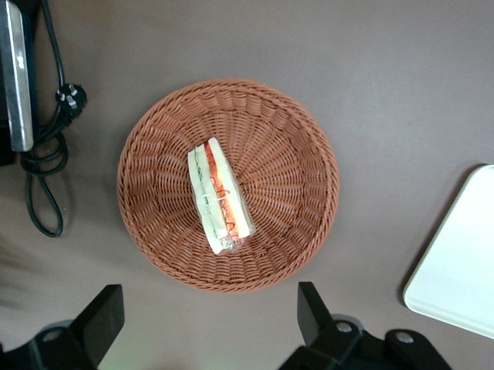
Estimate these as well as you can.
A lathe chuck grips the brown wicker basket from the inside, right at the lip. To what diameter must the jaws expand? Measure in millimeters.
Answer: 272 mm.
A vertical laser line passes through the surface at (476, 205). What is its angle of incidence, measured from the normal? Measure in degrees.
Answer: 2°.
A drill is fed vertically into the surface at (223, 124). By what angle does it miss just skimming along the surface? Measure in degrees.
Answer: 81°.
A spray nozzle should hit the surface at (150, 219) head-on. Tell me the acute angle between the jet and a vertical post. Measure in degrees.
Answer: 57°.
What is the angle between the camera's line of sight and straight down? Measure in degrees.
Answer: 13°.
